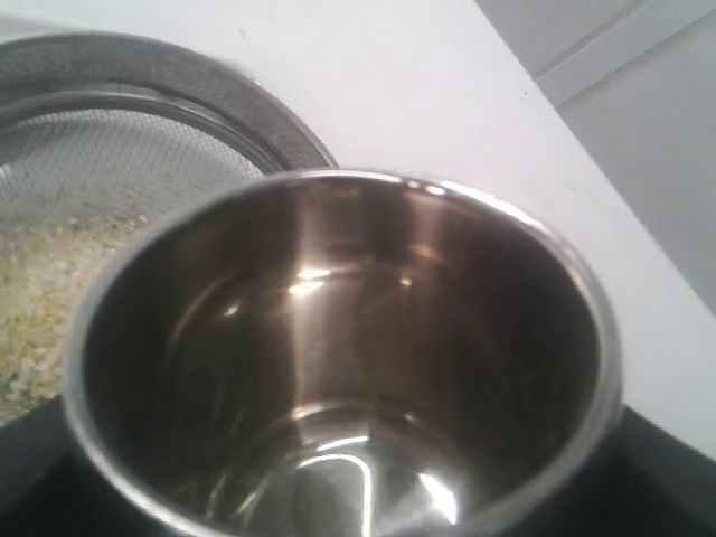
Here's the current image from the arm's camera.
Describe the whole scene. A shiny, empty-looking metal cup fills the foreground, seen from above at an angle. Behind it on the left is a round metal strainer holding pale and yellowish grains or crumbs. They are over a plain white surface, with a grey area beyond its edge at the right.
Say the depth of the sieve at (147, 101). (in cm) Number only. 27
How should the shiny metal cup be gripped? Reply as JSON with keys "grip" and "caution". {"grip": "Pinch the rim or wall with one finger inside and one outside, or hold it around the outside.", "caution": "The polished metal may be slippery, so grip firmly and keep it steady."}
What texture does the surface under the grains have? It is a fine woven metal mesh.
